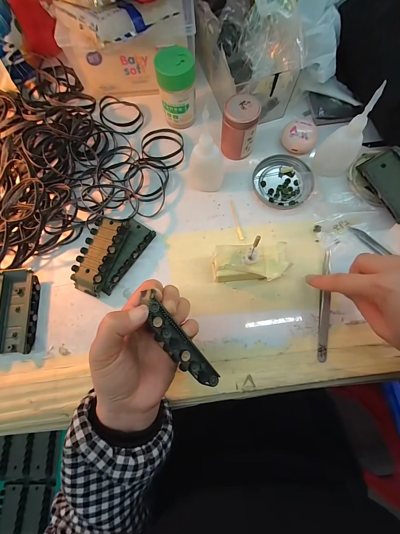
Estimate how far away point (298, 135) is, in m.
0.321
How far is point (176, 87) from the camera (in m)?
0.300
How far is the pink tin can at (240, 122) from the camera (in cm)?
31.4
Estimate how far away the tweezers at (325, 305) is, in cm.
27.8
